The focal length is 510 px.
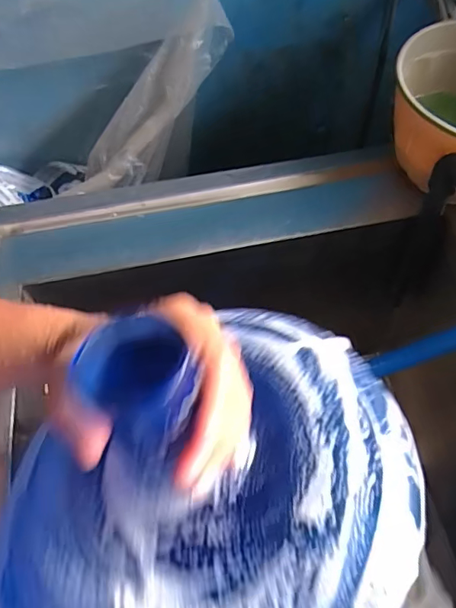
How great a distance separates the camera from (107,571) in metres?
0.28

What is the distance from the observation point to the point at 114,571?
275 millimetres

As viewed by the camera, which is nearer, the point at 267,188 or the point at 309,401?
the point at 309,401

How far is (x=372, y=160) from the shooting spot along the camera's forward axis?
525 mm

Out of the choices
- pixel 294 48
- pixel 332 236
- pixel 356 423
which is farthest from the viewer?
pixel 294 48

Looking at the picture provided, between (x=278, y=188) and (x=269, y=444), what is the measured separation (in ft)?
1.01

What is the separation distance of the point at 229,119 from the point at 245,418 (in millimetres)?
512

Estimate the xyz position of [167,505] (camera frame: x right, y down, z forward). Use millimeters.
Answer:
(-30, 100, 274)

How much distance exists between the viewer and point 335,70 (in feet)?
2.04

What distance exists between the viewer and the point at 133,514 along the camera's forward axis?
0.28 m

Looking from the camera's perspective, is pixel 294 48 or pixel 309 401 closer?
pixel 309 401

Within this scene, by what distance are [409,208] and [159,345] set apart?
0.35 meters

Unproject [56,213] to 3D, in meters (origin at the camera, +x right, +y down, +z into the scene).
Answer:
(-0.173, -0.093, 0.517)

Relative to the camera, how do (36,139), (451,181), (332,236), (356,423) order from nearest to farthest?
1. (356,423)
2. (451,181)
3. (332,236)
4. (36,139)

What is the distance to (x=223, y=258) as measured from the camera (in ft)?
1.64

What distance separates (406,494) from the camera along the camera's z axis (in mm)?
296

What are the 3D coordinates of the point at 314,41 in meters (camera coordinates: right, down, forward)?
(0.107, -0.326, 0.591)

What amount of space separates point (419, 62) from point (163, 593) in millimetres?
510

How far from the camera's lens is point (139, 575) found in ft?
0.89

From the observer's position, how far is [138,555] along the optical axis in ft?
0.90

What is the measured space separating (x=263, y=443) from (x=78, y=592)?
0.378 feet

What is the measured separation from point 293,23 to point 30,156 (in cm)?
41.4

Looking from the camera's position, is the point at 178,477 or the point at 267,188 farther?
the point at 267,188
